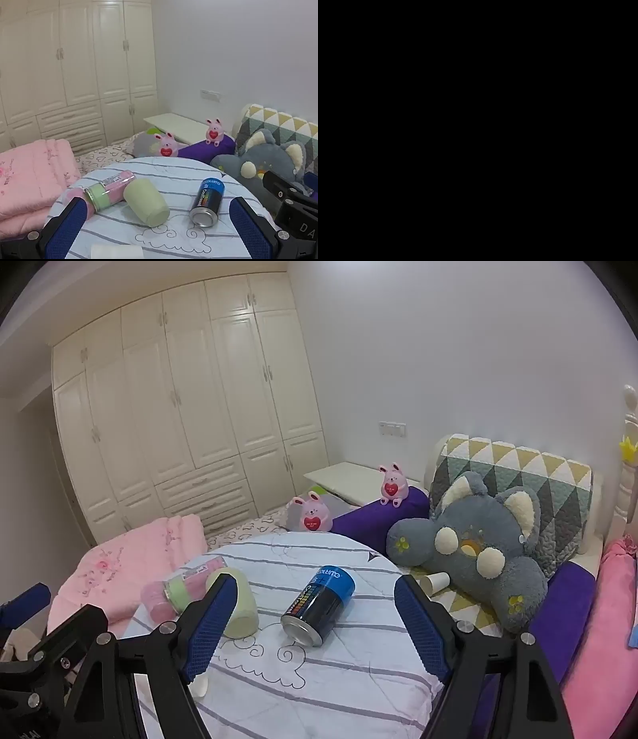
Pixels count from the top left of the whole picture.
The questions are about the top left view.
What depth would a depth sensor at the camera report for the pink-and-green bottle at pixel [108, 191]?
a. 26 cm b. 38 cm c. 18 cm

b. 38 cm

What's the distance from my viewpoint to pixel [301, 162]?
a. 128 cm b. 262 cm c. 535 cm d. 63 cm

d. 63 cm

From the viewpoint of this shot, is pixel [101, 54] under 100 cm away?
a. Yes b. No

b. No

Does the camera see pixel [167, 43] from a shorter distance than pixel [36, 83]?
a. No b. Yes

a. No

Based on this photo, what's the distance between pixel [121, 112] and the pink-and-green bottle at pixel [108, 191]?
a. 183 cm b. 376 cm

a. 183 cm

